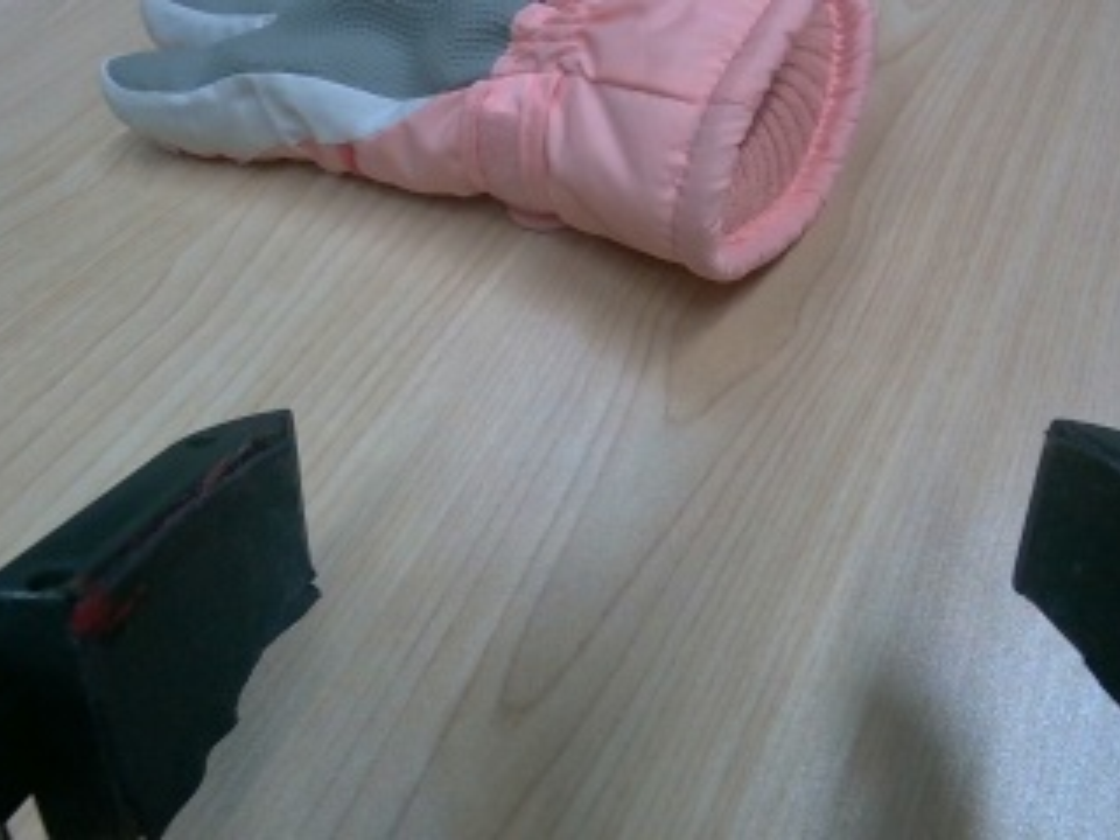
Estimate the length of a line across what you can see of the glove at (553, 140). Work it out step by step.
Actual size ≈ 17.7 cm
Endpoints: (159, 140), (848, 140)
Apparent size = 848 - 159 = 689 px
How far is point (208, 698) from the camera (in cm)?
7.1
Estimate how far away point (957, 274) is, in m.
0.158
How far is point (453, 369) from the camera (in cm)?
15.7
